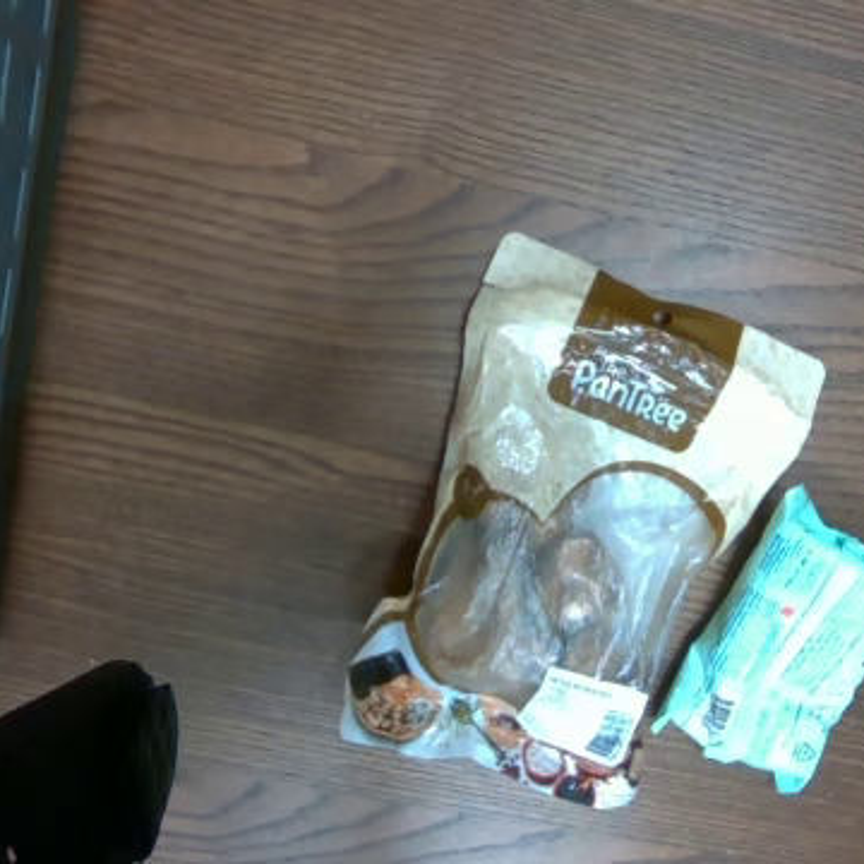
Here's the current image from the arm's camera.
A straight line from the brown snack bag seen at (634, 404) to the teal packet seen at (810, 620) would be 121 millimeters long.
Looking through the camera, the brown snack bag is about 337 millimeters away.
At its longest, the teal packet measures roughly 116 millimeters.
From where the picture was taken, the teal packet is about 339 millimeters away.
